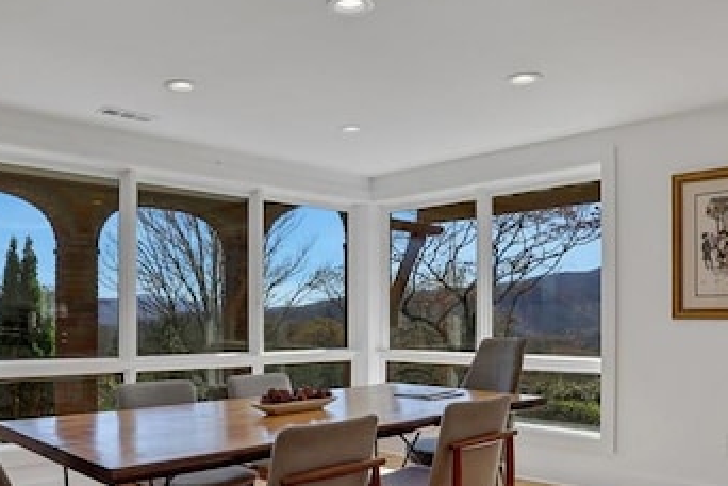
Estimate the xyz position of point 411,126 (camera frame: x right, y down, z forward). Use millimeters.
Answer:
(276, -704, 4629)

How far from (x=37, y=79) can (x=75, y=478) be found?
94.7 inches

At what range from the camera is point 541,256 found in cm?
532

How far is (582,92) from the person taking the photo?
13.2 ft

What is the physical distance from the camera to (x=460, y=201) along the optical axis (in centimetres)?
588

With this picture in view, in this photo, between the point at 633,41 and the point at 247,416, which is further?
the point at 633,41

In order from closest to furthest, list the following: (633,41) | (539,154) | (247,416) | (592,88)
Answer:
1. (247,416)
2. (633,41)
3. (592,88)
4. (539,154)

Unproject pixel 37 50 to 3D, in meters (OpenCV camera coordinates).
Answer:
(-1.44, -0.85, 3.11)

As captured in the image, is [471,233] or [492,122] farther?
[471,233]

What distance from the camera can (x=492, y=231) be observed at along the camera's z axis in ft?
18.4

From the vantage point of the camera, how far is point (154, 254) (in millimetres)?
4869

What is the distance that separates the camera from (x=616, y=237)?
476cm

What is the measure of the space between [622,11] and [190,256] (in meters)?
3.22

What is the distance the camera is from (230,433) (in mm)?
2395

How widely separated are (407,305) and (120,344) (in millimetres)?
2554

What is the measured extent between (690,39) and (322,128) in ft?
6.85

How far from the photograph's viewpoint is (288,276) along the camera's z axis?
5.83 metres

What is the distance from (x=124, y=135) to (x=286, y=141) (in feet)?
3.52

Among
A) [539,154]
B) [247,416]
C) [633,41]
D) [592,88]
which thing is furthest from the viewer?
[539,154]

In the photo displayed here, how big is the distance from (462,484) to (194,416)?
109 cm

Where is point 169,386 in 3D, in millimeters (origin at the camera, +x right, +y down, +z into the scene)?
(-976, 717, 3439)

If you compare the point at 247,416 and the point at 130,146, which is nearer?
the point at 247,416

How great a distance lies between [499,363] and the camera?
4031 mm
